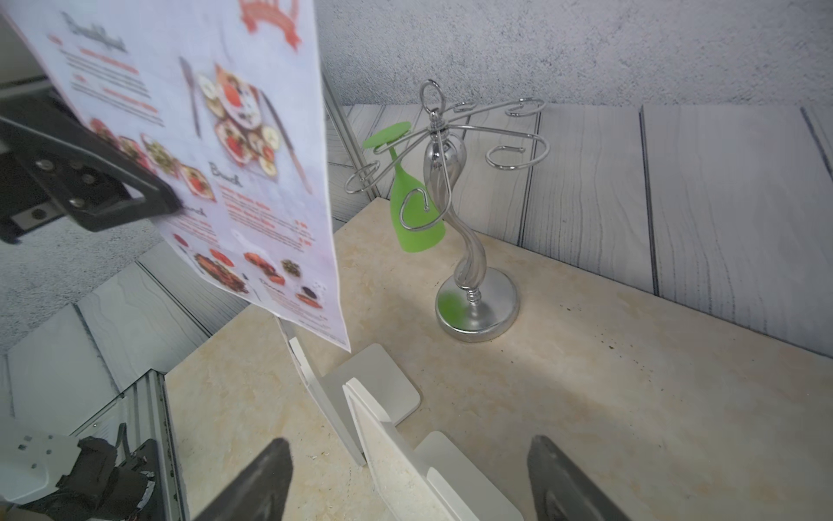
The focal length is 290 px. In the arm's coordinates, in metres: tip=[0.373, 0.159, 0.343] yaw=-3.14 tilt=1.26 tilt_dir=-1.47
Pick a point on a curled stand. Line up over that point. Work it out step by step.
Curled stand: at (478, 302)
Spot straight below the gripper: below the picture
Error right in the picture ≈ 0.025 m
Error up in the picture ≈ 0.294 m
Picture right, in the arm's axes = (cos(yaw), sin(yaw)) = (cos(-3.14), sin(-3.14)) = (-1.000, -0.002)
Picture up, in the arm's axes = (-sin(yaw), cos(yaw)) = (0.002, -1.000)
Move = error right * picture right + error up * picture up = 0.025 * (-1.000, -0.002) + 0.294 * (0.002, -1.000) = (-0.024, -0.294) m
Goal = tip + move = (0.373, 0.159) + (-0.024, -0.294) = (0.349, -0.135) m
Length of the move = sqrt((-0.024)^2 + (-0.294)^2) = 0.295 m
Already lined up (within 0.02 m)? 0.295 >= 0.02, so no
